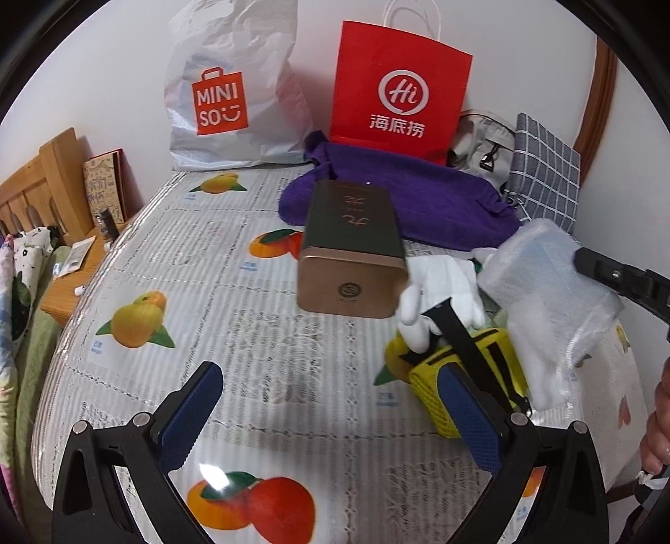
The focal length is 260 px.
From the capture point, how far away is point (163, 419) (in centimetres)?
6.3

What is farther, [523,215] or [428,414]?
[523,215]

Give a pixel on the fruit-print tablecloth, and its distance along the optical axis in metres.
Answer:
(209, 293), 0.215 metres

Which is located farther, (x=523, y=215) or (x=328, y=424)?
(x=523, y=215)

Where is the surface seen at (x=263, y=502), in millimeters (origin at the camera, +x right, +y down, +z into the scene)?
(-42, 132, 116)

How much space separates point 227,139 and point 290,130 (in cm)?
9.8

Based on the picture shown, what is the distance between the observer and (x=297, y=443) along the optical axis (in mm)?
147

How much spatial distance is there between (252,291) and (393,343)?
0.13 meters

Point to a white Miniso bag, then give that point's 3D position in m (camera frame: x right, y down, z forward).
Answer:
(226, 87), at (-0.140, -0.273, 0.243)

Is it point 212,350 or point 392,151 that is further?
point 392,151

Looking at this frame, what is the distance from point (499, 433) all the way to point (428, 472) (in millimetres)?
116

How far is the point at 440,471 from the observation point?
138 mm

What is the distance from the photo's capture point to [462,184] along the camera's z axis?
41.3 cm

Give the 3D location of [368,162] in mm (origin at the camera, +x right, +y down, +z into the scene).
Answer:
(66, -224, 405)

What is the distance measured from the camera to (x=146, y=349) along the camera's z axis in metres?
0.17

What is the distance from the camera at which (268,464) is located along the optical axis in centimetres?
13.4

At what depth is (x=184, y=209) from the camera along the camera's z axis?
0.967ft

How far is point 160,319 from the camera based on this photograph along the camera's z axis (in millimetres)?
190

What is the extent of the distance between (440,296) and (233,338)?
174 millimetres
